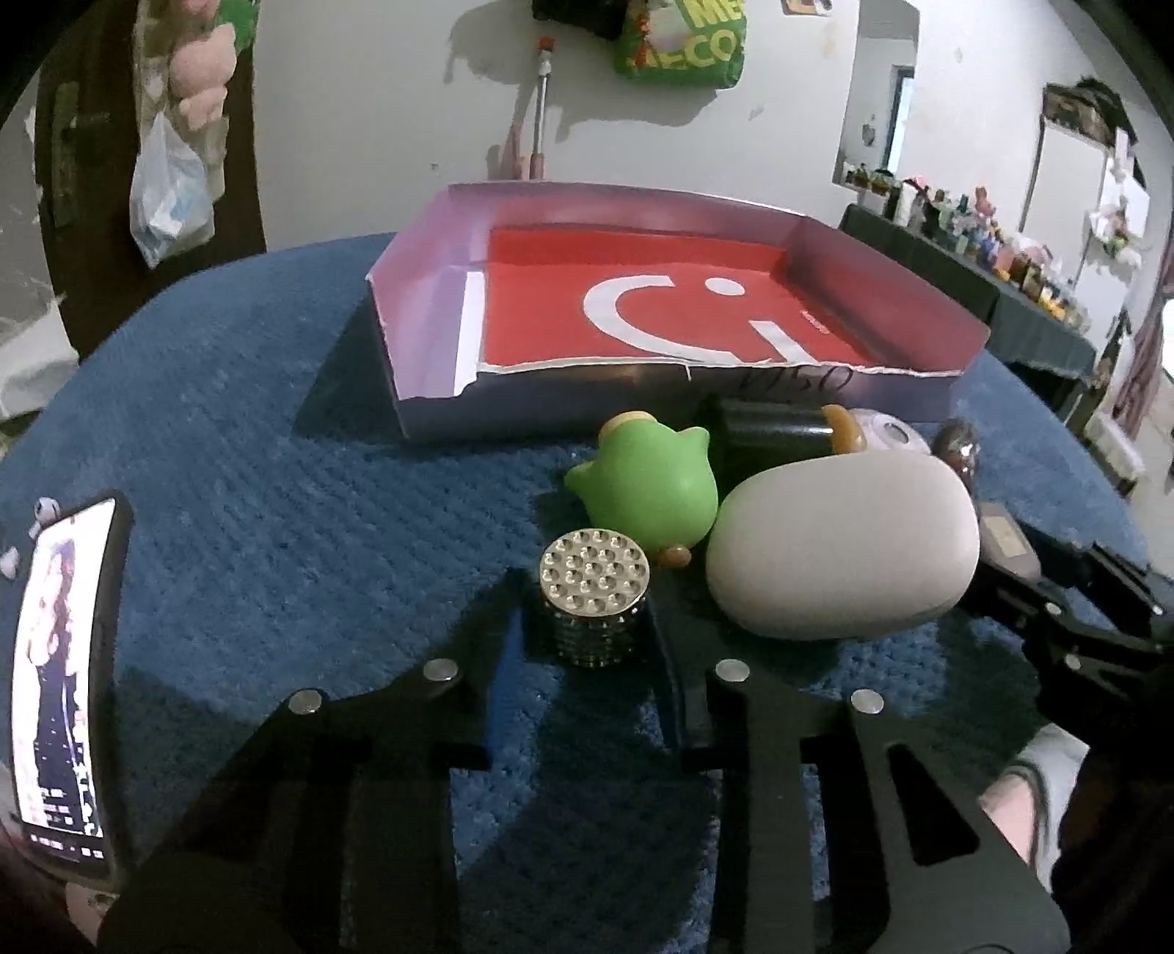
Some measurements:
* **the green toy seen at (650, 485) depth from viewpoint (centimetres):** 12
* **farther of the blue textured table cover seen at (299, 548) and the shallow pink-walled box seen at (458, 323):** shallow pink-walled box
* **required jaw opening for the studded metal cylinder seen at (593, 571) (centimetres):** 2
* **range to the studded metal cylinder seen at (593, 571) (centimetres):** 11
